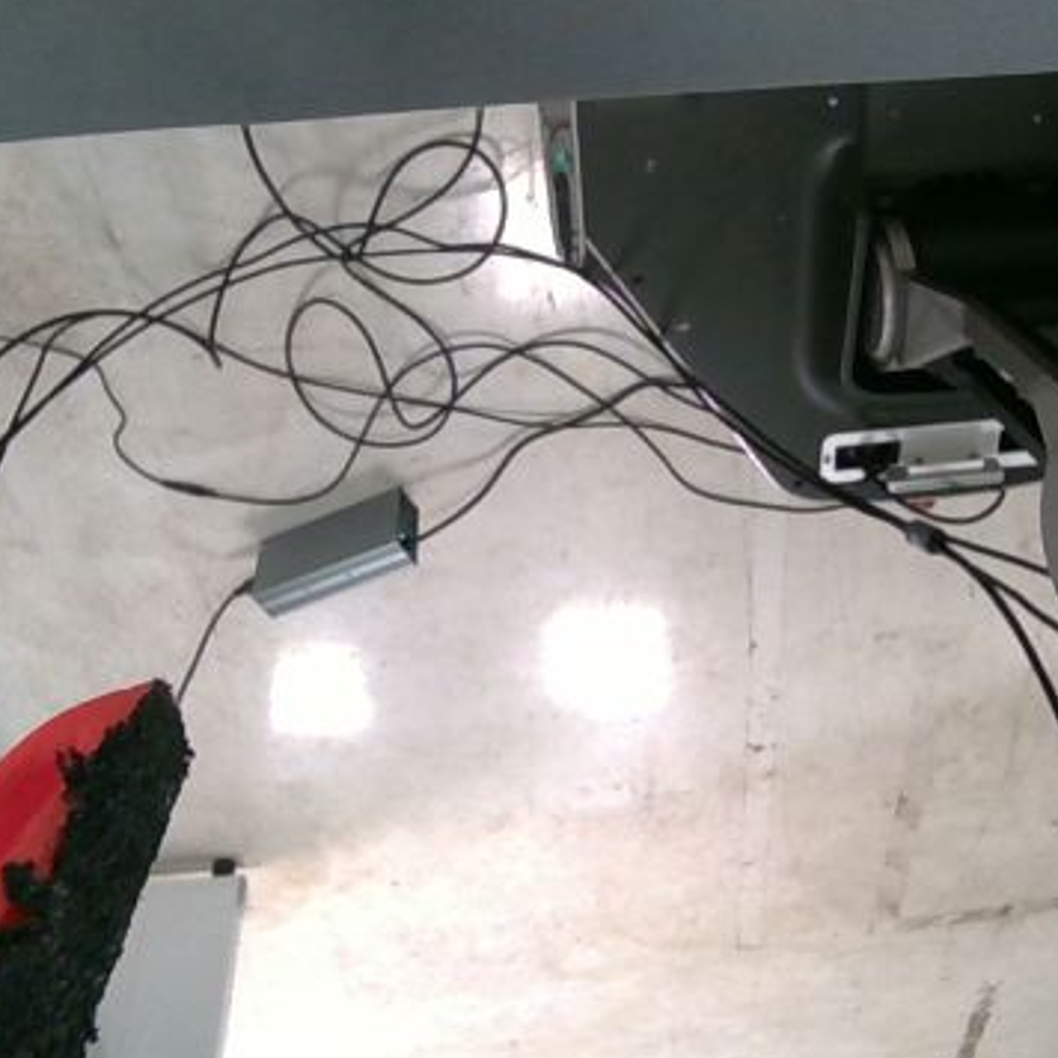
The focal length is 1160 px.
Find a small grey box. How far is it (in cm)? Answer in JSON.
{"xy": [355, 545], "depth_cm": 140.3}
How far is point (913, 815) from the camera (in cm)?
205.3
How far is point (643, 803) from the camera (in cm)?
194.9
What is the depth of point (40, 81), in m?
0.21
